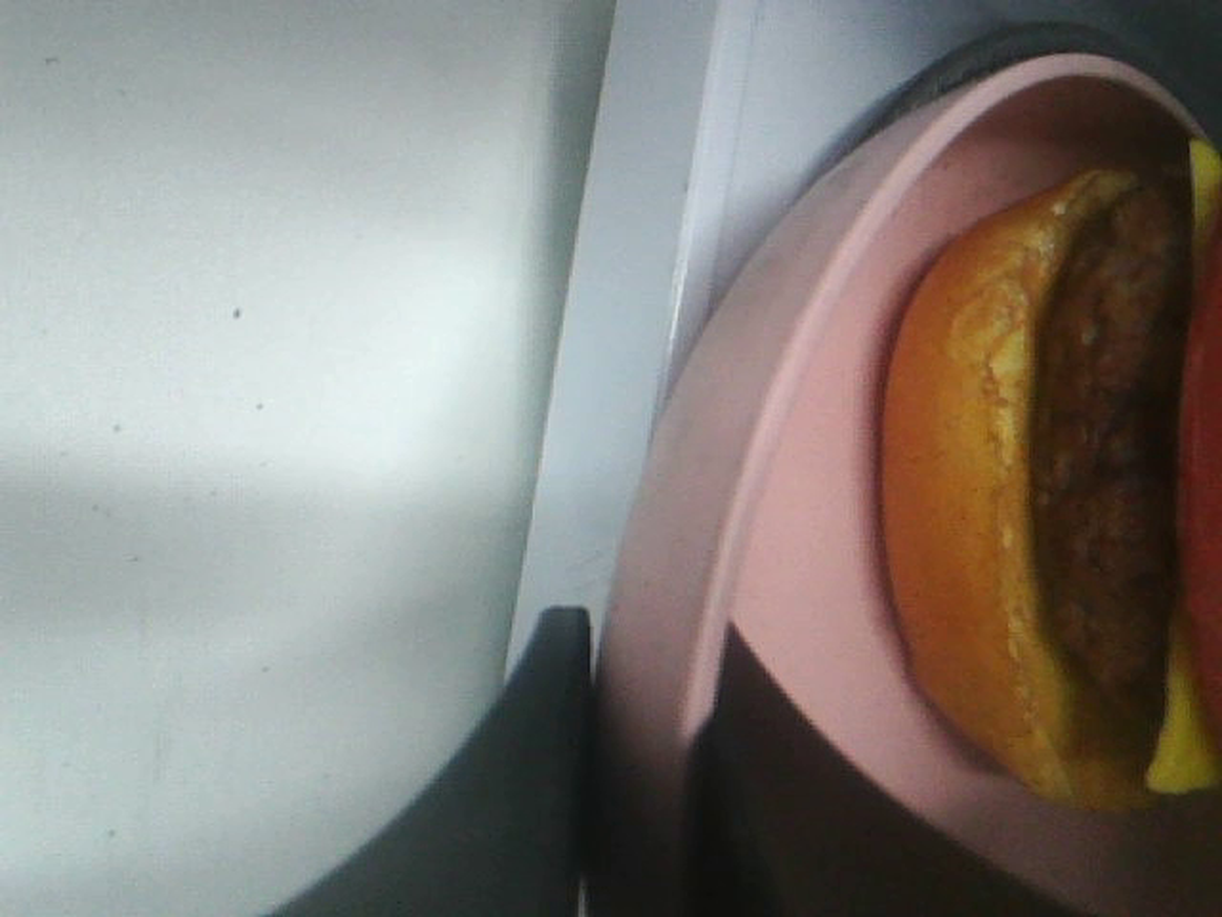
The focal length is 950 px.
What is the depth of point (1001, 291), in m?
0.145
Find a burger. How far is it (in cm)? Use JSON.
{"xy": [1051, 434], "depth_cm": 14.2}
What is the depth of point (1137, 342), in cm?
13.7
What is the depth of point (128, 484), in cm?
14.5
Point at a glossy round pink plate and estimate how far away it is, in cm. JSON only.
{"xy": [774, 562], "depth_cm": 13.9}
